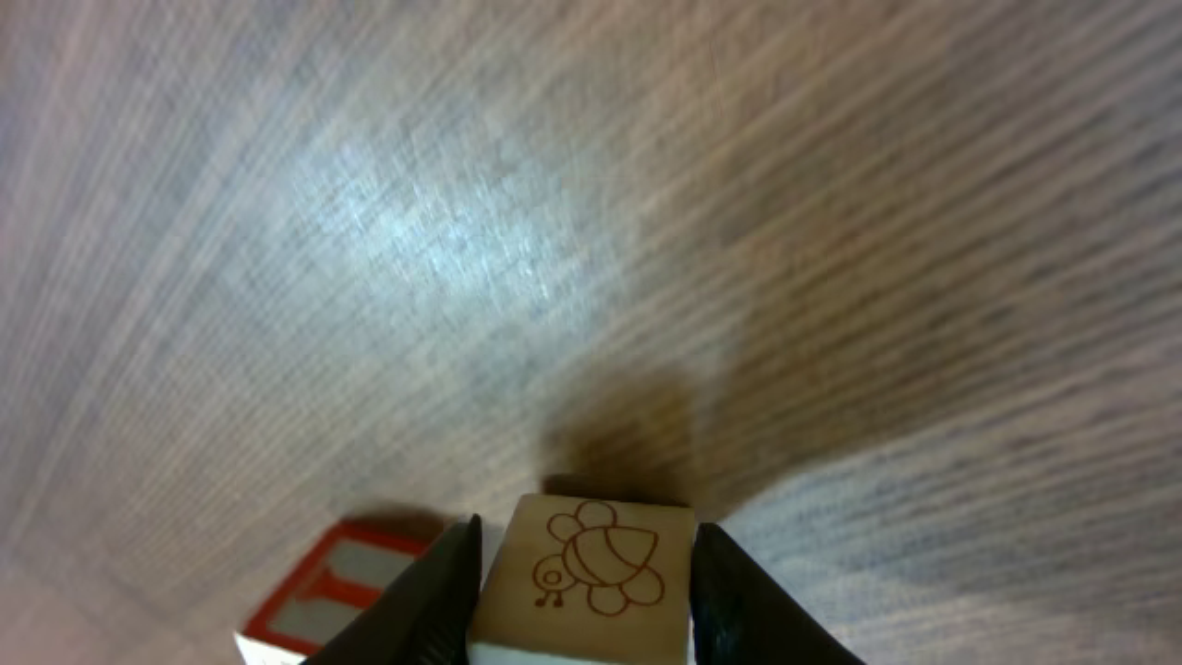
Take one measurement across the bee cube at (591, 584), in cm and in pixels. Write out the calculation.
Real span: about 2.9 cm
Edges: (487, 578), (688, 591)
Apparent span = sqrt((688 - 487)^2 + (591 - 578)^2) = 201 px
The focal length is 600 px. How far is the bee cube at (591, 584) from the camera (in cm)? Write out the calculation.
Depth = focal length * real span / apparent span = 600 * 2.9 / 201 = 8.7 cm
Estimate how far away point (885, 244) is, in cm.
7.4
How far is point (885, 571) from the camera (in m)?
0.097
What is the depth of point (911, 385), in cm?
8.1
